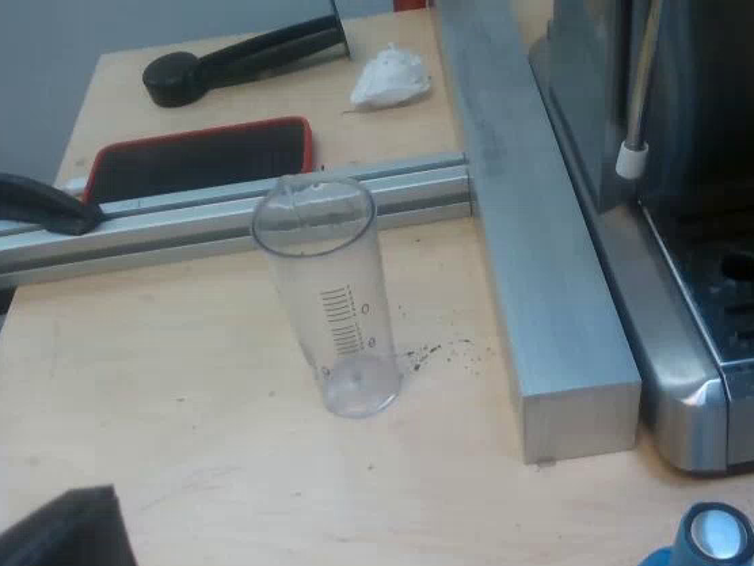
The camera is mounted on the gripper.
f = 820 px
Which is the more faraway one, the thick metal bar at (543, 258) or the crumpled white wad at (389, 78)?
the crumpled white wad

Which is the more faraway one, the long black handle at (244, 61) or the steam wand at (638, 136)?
the long black handle

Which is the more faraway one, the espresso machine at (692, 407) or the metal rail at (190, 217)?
the metal rail

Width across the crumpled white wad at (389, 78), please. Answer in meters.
roughly 0.05 m

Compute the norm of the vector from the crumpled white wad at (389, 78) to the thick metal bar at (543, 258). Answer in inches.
roughly 10 in

